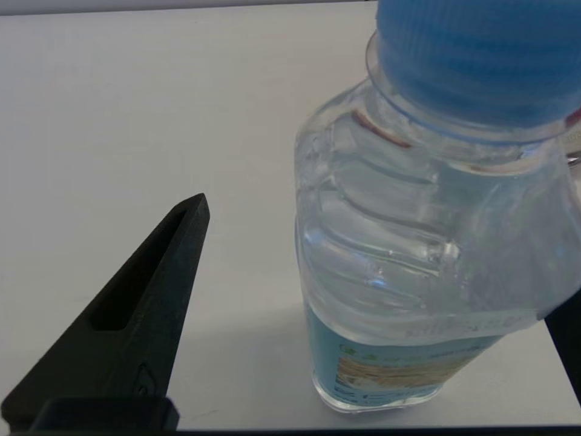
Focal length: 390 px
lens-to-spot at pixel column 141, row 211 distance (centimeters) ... 23.5
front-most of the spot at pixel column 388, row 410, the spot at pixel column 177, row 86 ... spot at pixel column 388, row 410
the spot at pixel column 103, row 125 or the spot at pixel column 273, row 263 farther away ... spot at pixel column 103, row 125
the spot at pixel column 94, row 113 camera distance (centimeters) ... 28.5
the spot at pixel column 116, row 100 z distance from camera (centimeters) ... 29.1
